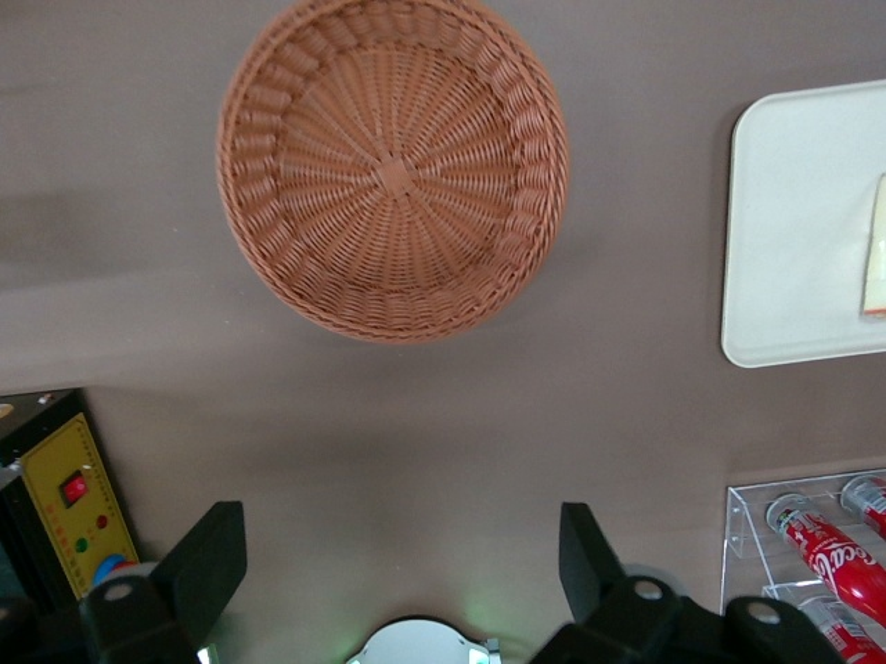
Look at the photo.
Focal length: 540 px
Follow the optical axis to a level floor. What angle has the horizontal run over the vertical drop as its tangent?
19 degrees
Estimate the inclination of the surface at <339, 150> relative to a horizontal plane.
1 degree
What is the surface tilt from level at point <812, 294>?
0 degrees
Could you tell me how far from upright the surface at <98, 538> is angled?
1 degree
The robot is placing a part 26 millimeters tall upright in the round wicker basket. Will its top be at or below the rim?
yep
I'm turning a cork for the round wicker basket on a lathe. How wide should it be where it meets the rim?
275 millimeters
